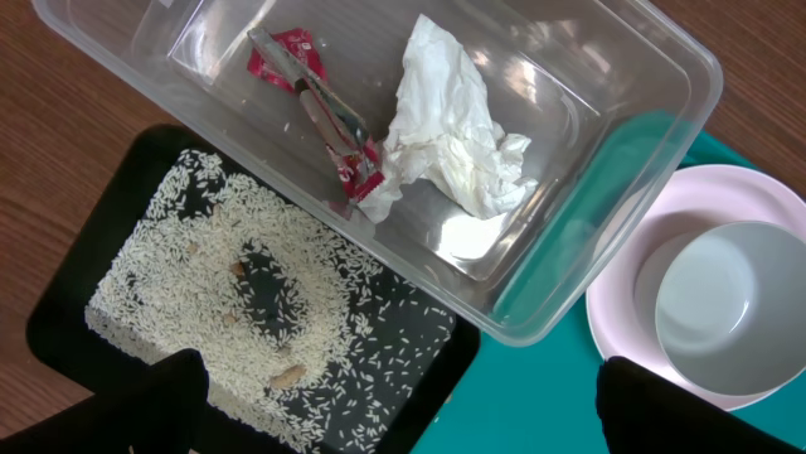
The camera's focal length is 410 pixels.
To reach the black tray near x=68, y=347, the hand has to go left.
Along the tool axis, the black tray sits beyond the tool tip by sixteen centimetres.
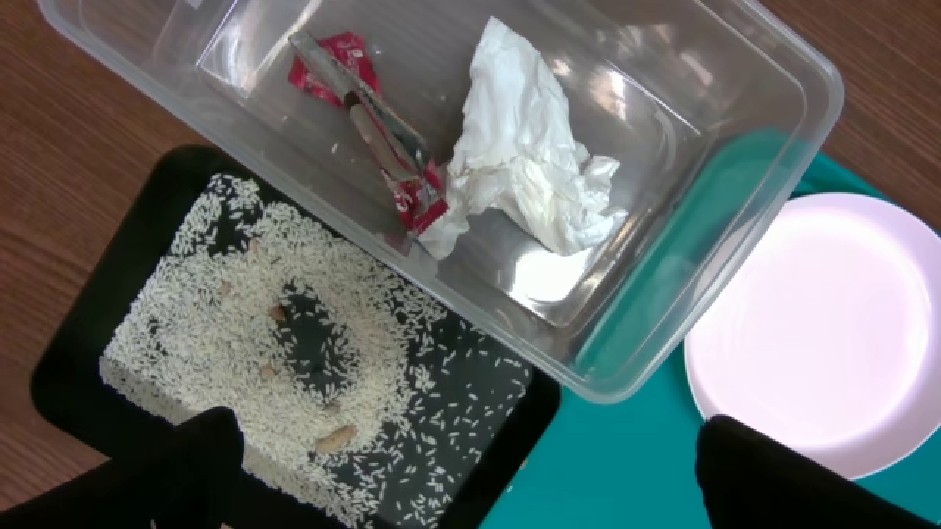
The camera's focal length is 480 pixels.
To reach the black tray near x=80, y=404, the hand has to go left.
Along the tool axis, the black tray sits beyond the tool tip by sixteen centimetres.
